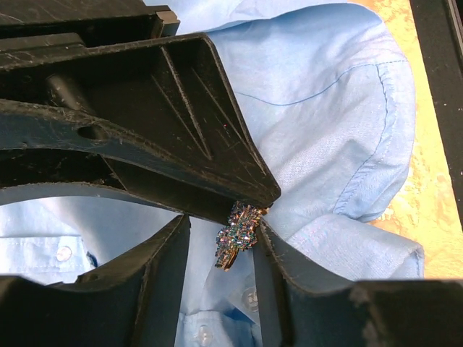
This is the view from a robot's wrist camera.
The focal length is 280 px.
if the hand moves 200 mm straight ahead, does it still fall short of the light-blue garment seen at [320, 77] Nope.
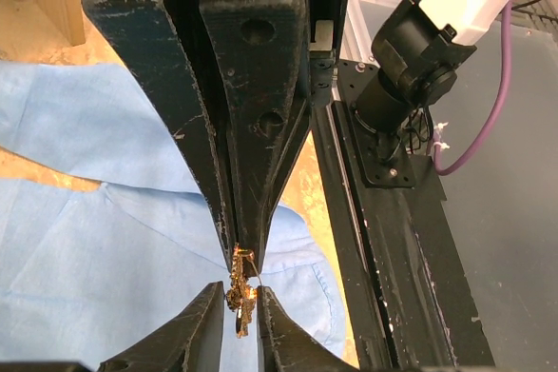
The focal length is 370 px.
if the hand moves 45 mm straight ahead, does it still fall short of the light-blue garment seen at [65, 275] Yep.
